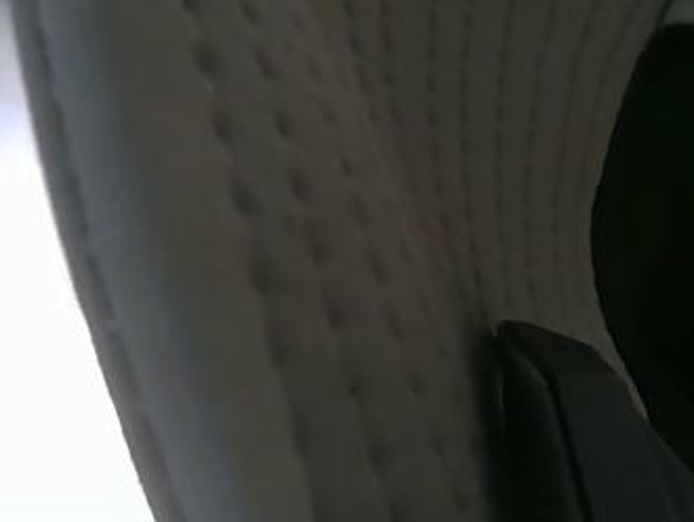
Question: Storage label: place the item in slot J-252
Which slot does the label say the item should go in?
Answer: The label says it should go in slot J-252.

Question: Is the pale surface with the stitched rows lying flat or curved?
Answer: It is curved, bending around across the view.

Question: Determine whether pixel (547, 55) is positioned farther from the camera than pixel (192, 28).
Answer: yes

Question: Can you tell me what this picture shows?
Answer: It is a dim close-up of a pale, curved surface with rows of stitch-like marks, with a dark angular piece at the lower right and a bright area at the left.

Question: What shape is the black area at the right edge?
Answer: Rounded, with a curved left edge

